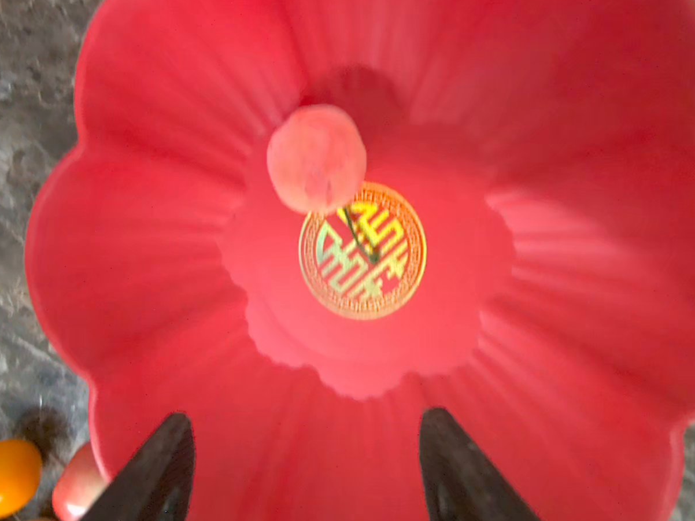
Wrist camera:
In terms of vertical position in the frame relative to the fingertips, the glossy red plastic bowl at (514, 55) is further up.
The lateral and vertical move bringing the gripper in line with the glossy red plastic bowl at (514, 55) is 3.0 inches to the right and 2.8 inches up.
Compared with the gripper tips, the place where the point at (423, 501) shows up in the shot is lower.
